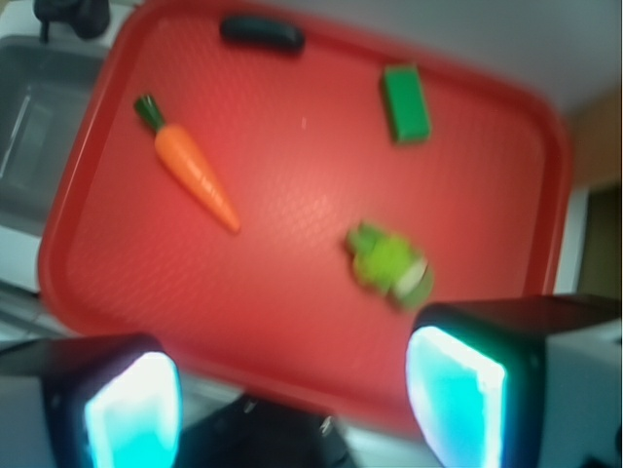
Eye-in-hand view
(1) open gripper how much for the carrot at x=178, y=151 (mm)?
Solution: 27 millimeters
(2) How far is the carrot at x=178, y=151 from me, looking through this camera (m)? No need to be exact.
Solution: 0.24 meters
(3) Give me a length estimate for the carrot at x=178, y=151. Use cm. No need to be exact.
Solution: 12 centimeters
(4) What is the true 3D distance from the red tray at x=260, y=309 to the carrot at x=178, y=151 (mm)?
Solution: 134 millimeters
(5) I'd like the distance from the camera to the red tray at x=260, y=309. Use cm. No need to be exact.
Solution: 25 centimeters
